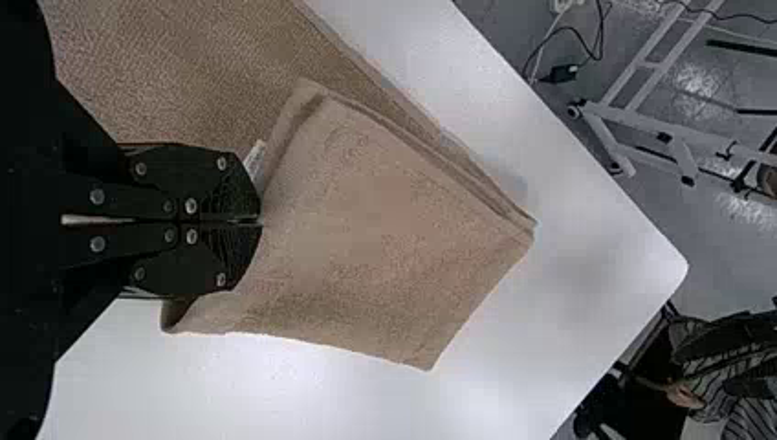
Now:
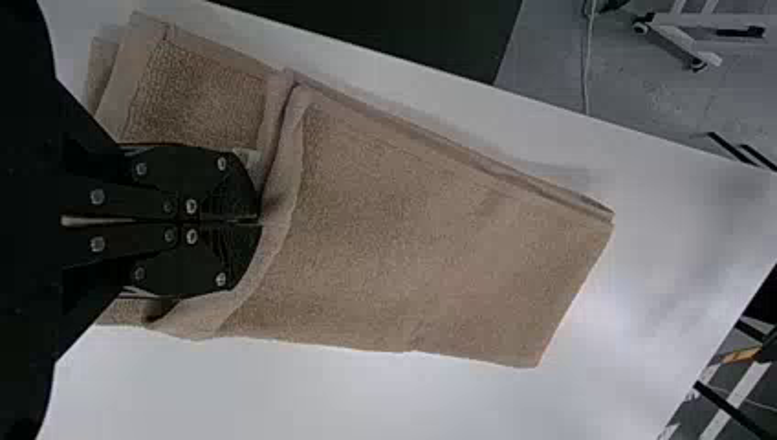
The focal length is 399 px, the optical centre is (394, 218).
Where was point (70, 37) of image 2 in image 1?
out of view
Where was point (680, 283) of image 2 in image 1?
[523, 316]
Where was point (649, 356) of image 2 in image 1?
[472, 408]
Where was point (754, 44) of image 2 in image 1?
[661, 161]
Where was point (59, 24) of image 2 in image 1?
out of view
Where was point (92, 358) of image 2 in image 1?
out of view
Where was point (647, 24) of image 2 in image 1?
[579, 109]
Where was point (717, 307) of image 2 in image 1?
[564, 371]
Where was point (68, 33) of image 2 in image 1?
out of view
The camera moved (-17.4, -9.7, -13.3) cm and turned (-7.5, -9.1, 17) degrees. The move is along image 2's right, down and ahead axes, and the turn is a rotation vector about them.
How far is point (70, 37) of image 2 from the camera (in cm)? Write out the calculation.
Same point in image 1: out of view, so can't triangulate
Depth ≈ 17.8 cm
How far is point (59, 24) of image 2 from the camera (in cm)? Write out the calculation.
Same point in image 1: out of view, so can't triangulate
Depth ≈ 17.5 cm
